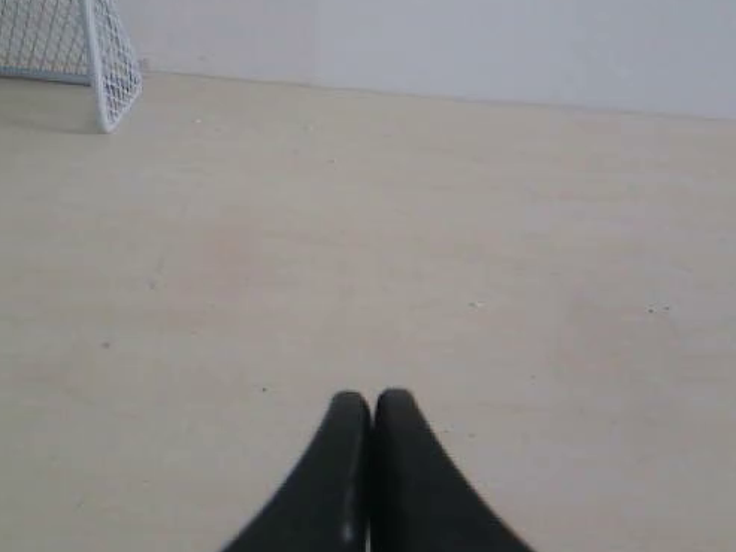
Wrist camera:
### Of the two, the surface at x=405, y=294 and the surface at x=657, y=206, which is closest to the camera?
the surface at x=405, y=294

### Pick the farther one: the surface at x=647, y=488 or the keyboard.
keyboard not found

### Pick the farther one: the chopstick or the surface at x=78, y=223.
can't see any chopstick

